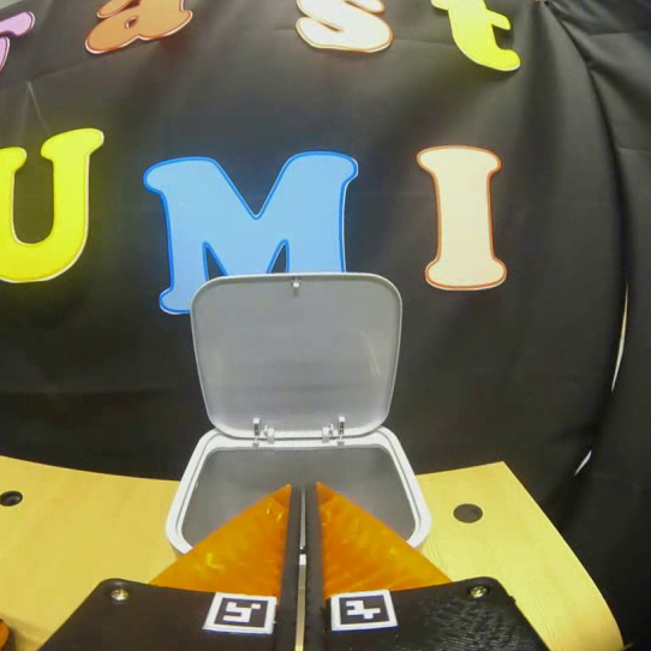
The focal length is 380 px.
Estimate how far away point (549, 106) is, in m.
0.564
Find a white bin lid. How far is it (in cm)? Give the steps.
Pixel: (294, 332)
Edges: (196, 357), (398, 353)
Apparent span = √((398 − 196)² + (357 − 353)²) = 202 px
Physical span ≈ 19.6 cm
Depth = focal length × physical span / apparent span = 380 × 19.6 / 202 = 36.9 cm
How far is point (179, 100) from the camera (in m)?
0.516
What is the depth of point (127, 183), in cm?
54.8
